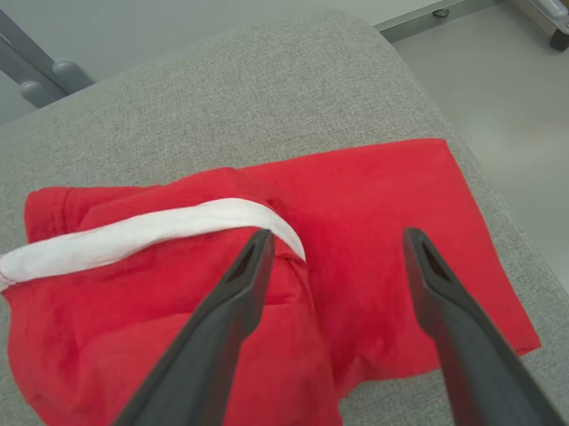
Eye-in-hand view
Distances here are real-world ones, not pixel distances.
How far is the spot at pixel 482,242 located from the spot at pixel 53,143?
Approx. 13.1 inches
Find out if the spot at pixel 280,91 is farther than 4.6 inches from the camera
Yes
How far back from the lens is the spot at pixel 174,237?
Approx. 6.2 inches
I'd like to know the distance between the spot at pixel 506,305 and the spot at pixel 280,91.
Approx. 8.7 inches
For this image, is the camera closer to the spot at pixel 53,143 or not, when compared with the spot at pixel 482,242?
No
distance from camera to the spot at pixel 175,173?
Approx. 10.0 inches
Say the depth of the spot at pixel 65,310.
Approx. 6.9 inches
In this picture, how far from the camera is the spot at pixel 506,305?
Approx. 6.3 inches
